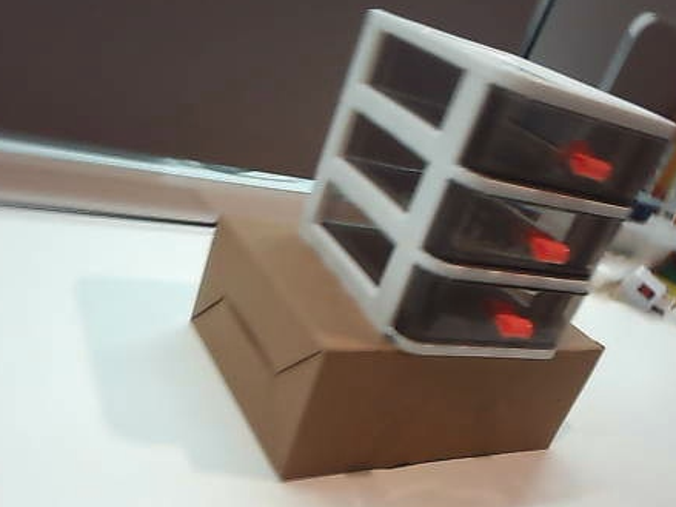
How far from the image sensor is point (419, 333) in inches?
15.80

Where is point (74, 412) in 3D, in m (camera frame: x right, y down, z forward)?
(-0.153, 0.092, 0.401)

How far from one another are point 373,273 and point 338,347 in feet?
0.26

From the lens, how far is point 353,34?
2.682ft

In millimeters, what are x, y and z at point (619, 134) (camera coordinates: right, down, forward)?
(159, -67, 403)

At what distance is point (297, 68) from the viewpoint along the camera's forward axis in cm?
80.6

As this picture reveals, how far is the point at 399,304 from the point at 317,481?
11.7 cm

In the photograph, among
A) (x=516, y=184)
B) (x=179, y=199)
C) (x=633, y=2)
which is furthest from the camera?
(x=633, y=2)

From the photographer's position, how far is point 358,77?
0.48m

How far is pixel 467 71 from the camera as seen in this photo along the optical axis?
1.221 feet

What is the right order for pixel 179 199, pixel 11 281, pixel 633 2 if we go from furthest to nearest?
pixel 633 2, pixel 179 199, pixel 11 281

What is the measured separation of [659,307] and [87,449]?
2.526ft

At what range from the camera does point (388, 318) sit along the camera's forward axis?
0.40 m

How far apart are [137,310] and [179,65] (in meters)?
0.32

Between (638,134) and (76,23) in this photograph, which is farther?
(76,23)

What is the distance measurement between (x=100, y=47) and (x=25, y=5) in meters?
0.07

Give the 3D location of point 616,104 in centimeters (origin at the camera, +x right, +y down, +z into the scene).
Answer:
(15.3, -8.2, 39.3)

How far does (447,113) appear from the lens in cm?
40.6

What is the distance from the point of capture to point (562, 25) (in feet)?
4.42

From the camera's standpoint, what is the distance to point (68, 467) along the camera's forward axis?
14.20 inches

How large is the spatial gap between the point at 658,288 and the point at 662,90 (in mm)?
409

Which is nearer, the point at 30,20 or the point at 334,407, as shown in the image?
the point at 334,407

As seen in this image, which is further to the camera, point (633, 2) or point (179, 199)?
point (633, 2)
